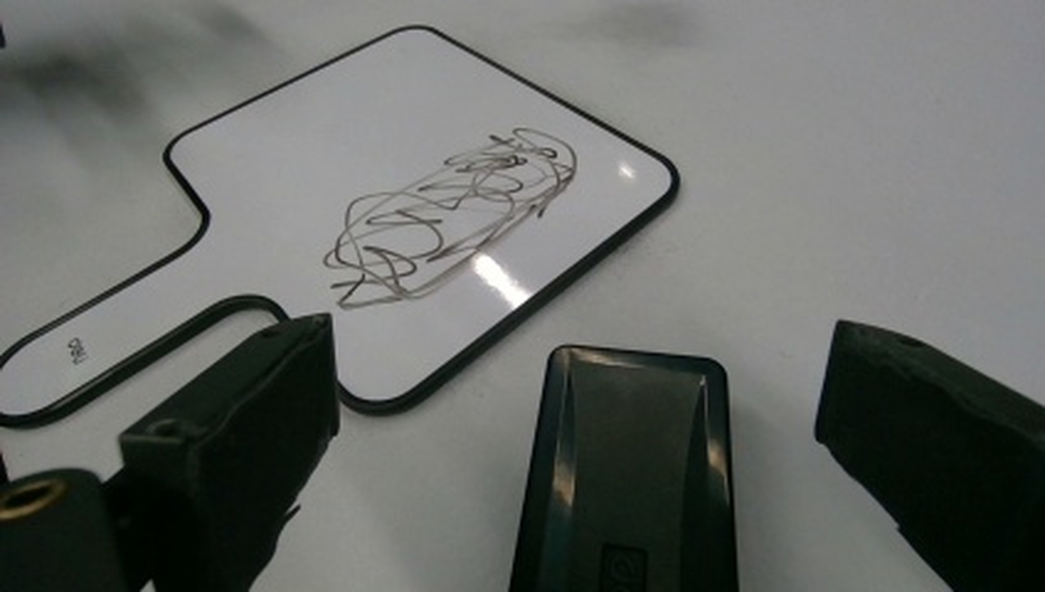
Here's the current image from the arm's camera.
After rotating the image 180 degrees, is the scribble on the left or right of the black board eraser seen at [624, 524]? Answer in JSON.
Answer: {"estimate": "right"}
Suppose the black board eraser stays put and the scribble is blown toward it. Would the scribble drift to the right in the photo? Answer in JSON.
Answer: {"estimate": "yes"}
